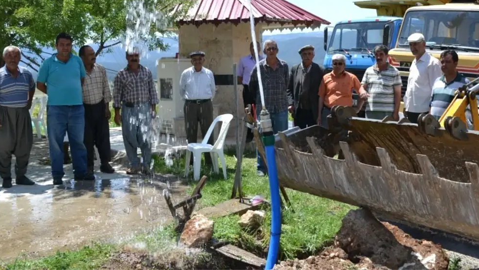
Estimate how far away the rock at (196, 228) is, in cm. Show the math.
Edges: (181, 233), (213, 233)
Physical size: about 27.7 cm
Apparent size = 213 - 181 = 32 px
Focal length: about 590 px
Depth = focal length * physical size / apparent size = 590 * 27.7 / 32 = 510.7 cm
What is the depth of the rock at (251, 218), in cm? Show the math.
Edges: (239, 219), (264, 219)
Physical size: about 23.5 cm
Apparent size = 264 - 239 = 25 px
Depth = focal length * physical size / apparent size = 590 * 23.5 / 25 = 554.6 cm
